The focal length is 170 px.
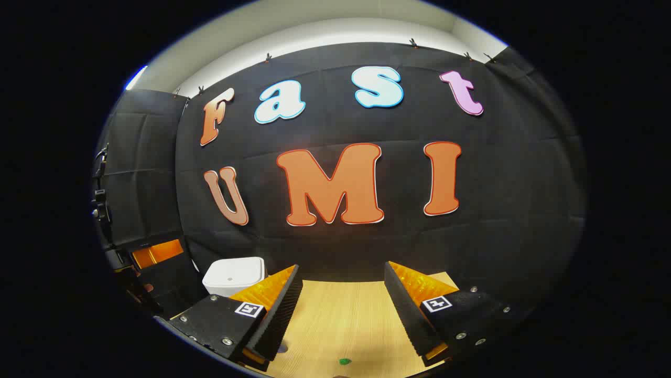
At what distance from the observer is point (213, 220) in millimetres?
582

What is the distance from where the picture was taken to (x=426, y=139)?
51.3cm

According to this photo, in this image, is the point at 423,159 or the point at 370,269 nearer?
the point at 423,159

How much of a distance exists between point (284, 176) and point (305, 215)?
7.04 inches

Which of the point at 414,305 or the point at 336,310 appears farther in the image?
the point at 336,310

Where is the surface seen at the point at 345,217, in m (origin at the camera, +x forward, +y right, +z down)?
(0.584, 0.033, 0.092)

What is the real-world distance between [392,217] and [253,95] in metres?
0.83

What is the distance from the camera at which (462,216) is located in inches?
21.25

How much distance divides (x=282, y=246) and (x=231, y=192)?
0.33 meters

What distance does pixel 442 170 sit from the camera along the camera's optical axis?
518mm

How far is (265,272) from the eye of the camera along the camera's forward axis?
16.30 inches

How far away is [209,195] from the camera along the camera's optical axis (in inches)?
22.65

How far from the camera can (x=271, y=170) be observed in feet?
1.97

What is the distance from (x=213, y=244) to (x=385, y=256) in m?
0.76

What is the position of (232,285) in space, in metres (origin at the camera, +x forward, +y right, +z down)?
(0.314, -0.272, 0.273)

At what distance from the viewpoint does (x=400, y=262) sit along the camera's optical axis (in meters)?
0.61

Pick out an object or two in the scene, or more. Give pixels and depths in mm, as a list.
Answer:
- bin (233, 275): 362 mm
